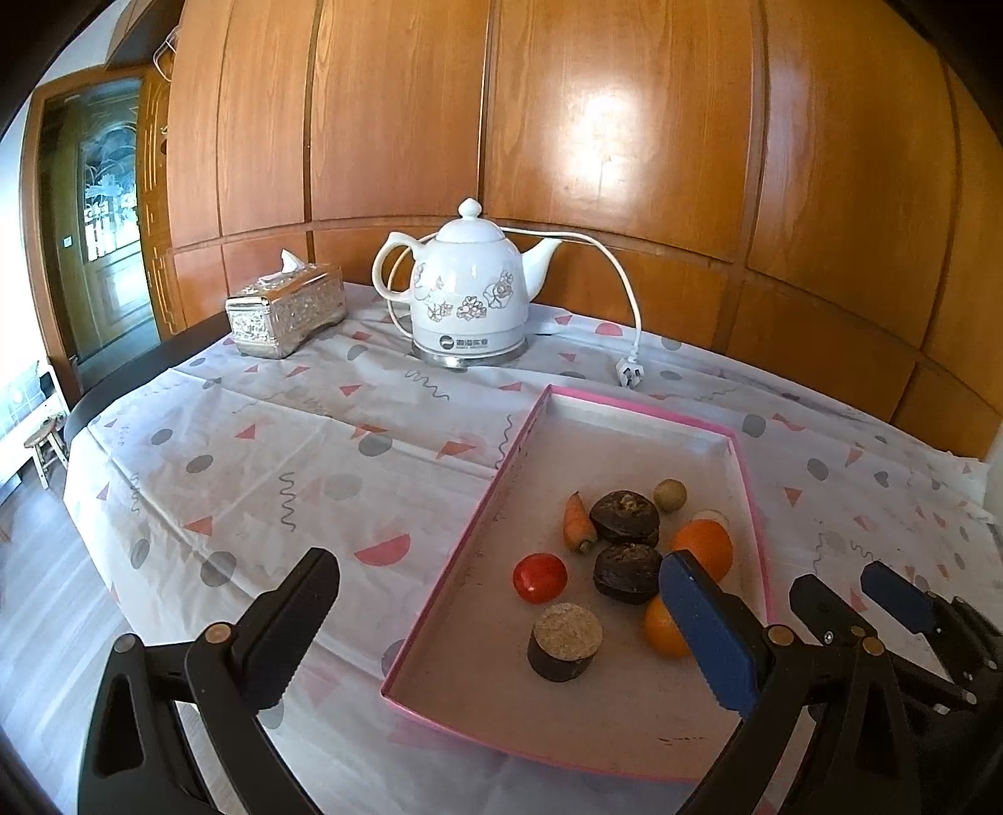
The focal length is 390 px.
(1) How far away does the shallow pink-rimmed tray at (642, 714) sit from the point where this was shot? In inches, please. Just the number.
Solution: 5.7
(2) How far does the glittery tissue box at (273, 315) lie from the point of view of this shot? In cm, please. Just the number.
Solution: 43.3
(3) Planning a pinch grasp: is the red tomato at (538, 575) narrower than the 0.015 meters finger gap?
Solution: no
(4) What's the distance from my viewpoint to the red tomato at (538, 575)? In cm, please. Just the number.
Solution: 19.5
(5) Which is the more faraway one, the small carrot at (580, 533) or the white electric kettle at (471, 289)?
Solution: white electric kettle
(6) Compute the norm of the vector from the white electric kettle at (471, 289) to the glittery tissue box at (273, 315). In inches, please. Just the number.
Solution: 10.8
